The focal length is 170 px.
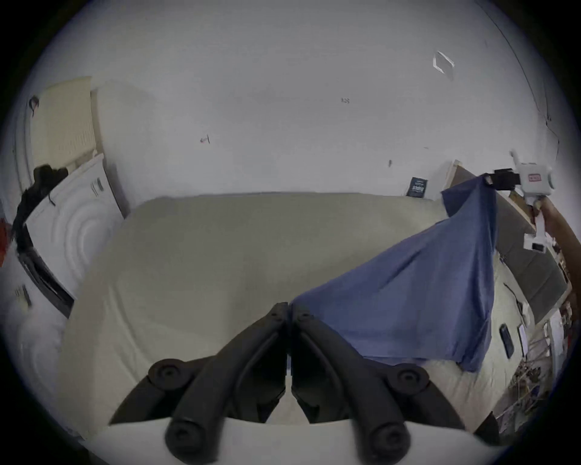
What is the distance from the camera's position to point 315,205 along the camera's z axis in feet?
2.399

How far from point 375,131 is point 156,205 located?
1.167m

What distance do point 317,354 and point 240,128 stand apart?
0.815 meters

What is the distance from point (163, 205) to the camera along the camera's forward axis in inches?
26.87

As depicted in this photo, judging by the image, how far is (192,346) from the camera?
269 mm

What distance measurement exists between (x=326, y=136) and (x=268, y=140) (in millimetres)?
267

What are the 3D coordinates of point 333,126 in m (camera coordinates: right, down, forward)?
(0.198, -0.494, 0.686)

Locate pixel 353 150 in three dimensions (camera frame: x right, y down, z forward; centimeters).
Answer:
(31.7, -41.8, 76.6)

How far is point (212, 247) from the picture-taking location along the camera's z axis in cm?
49.7

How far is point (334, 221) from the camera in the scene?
25.27 inches

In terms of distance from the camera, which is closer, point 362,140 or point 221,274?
point 221,274

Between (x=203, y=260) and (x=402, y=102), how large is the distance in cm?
114.2

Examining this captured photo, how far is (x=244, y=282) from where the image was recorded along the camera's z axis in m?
0.409

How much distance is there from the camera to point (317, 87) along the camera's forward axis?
1.844 feet

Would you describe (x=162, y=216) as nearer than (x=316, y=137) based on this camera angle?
Yes

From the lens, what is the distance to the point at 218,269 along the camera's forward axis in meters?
0.433

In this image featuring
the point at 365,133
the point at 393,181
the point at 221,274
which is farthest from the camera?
the point at 393,181

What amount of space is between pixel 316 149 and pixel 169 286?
0.797 m

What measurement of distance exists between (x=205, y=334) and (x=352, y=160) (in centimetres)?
92.3

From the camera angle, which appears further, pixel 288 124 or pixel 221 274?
pixel 288 124

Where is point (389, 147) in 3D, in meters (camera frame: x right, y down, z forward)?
(0.537, -0.467, 0.762)

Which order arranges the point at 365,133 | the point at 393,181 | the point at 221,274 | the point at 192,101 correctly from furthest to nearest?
the point at 393,181
the point at 365,133
the point at 192,101
the point at 221,274

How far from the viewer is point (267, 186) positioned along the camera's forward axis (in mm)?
839
